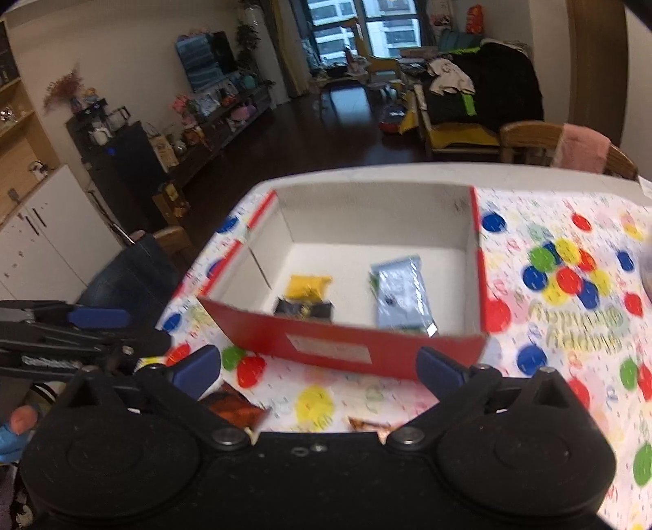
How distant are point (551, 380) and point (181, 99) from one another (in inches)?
138.72

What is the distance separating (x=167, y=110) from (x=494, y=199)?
10.298 ft

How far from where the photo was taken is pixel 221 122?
2.942m

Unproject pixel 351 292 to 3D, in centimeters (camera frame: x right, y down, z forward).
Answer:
(4.0, 1.9, 39.6)

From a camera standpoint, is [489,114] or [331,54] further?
[331,54]

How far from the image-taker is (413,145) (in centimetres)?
216.9

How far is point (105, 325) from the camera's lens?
7.98 inches

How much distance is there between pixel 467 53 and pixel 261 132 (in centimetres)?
260.7

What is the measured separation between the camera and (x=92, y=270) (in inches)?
62.05

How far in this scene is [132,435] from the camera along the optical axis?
0.160 feet

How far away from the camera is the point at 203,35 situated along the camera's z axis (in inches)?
103.88

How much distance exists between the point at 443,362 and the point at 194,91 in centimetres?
375.9

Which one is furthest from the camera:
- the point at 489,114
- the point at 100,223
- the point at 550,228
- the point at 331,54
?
the point at 331,54

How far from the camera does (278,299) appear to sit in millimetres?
388

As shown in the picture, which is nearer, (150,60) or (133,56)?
(133,56)

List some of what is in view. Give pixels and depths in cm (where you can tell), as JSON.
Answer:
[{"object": "yellow packet", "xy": [307, 285], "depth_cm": 39.6}, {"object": "dark packet", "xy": [304, 310]}, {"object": "light blue packet", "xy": [401, 293], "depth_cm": 32.9}, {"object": "red cardboard box", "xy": [333, 342], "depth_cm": 26.5}, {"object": "brown wrapped snack", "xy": [234, 409], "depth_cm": 27.8}]

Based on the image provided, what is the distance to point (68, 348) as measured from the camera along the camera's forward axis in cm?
11.3

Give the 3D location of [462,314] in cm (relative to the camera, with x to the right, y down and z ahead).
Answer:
(16.8, 4.3, 33.0)
